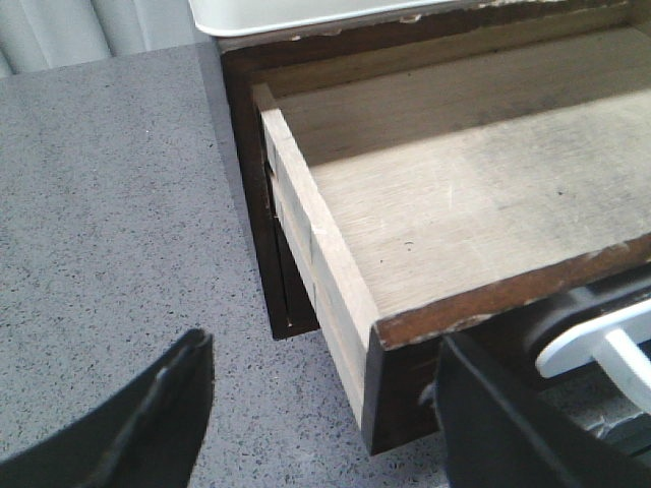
**Question:** What's the z-distance of the drawer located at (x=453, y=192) from the camera?
[A] 6.9 centimeters [B] 27.1 centimeters [C] 13.6 centimeters
**Answer:** B

**Question:** What's the approach distance from the fingertips to the white fitting located at (x=606, y=340)?
[A] 8.1 centimeters [B] 2.0 centimeters [C] 4.0 centimeters [D] 1.0 centimeters
**Answer:** C

**Question:** Relative to my fingertips, how far to the side is the white fitting located at (x=606, y=340)?
[A] 9.1 centimeters right [B] 9.1 centimeters left
**Answer:** A

**Question:** What's the horizontal offset of the drawer from the tool tip in this view?
[A] 7.1 centimeters right [B] 7.1 centimeters left
**Answer:** A

